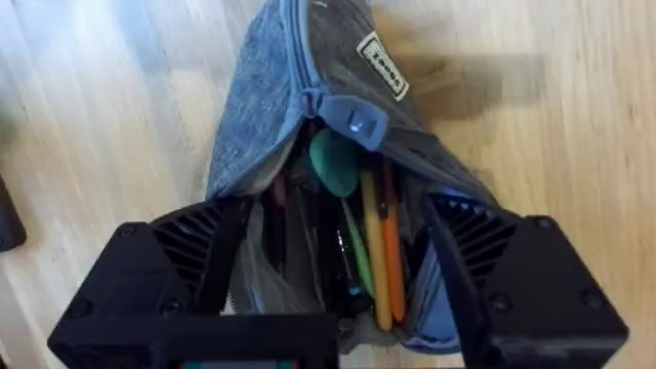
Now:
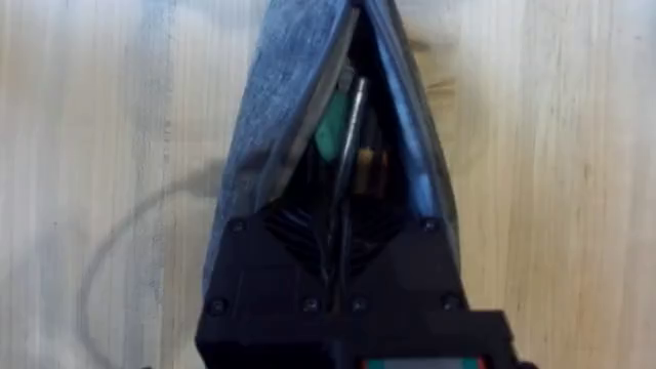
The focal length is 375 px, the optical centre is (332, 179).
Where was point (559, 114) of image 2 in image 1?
[587, 57]
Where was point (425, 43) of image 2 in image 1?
[414, 28]
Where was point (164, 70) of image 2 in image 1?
[182, 133]
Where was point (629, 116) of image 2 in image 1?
out of view
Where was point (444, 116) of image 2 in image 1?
[451, 99]
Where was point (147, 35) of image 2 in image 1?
[158, 107]
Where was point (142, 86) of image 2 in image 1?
[171, 152]
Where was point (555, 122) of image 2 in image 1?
[583, 68]
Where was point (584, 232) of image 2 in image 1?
[636, 176]
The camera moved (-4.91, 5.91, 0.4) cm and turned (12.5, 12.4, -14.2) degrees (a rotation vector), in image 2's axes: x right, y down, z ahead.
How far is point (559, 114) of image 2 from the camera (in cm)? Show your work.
Same point in image 1: (587, 57)
Lens distortion: small
Corrected for the turn = (587, 57) rotated by (-12.5, -12.4, 14.2) degrees = (487, 198)
Disparity in y = 198 - 114 = 84 px
Pixels from centre = 198 - 179 = 19 px
Depth = (focal length · move down - pixels from centre · move ahead) / disparity = (375 · 5.91 - 19 · 0.4) / 84 = (2216.25 - 7.6) / 84 = 2208.65 / 84 = 26.3 cm
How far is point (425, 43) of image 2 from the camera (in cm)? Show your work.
Same point in image 1: (414, 28)
Lens distortion: small
Corrected for the turn = (414, 28) rotated by (-12.5, -12.4, 14.2) degrees = (352, 132)
Disparity in y = 132 - 43 = 89 px
Pixels from centre = 132 - 179 = -47 px
Depth = (focal length · move down - pixels from centre · move ahead) / disparity = (375 · 5.91 - (-47) · 0.4) / 89 = (2216.25 - (-18.8)) / 89 = 2235.05 / 89 = 25.1 cm
